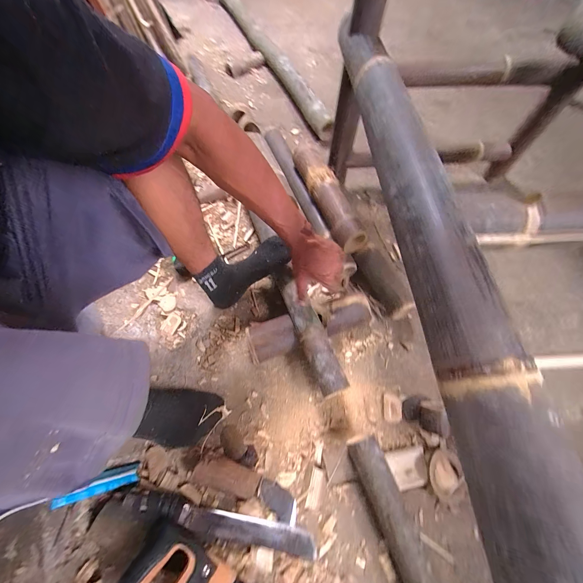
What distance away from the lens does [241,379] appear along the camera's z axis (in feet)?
1.851

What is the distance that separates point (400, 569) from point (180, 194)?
0.665m

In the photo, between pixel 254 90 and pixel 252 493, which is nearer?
pixel 252 493

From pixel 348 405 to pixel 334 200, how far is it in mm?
467

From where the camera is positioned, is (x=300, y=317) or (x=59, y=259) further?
(x=300, y=317)

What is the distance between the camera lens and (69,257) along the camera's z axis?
347 millimetres

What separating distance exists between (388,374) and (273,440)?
0.280 m

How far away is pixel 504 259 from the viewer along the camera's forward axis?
0.723 metres

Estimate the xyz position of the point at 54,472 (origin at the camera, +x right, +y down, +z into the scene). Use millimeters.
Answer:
(-148, 113, 163)

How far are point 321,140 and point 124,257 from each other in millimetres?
784

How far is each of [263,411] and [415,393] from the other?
0.323 meters

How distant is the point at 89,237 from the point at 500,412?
19.37 inches

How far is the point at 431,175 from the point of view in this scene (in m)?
0.305

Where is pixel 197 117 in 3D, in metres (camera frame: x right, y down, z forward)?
(-0.107, -0.198, 0.298)

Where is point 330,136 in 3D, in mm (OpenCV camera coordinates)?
(131, -517, 874)

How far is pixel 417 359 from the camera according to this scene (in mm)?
588

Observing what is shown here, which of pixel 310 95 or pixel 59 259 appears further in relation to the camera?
pixel 310 95

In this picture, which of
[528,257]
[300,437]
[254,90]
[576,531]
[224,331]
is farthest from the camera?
[254,90]

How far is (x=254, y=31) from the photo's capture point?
4.147 feet

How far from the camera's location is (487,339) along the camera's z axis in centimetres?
21.8

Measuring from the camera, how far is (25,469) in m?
0.143

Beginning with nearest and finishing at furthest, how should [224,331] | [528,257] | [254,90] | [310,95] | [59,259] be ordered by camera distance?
1. [59,259]
2. [224,331]
3. [528,257]
4. [310,95]
5. [254,90]

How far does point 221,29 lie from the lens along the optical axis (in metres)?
1.279
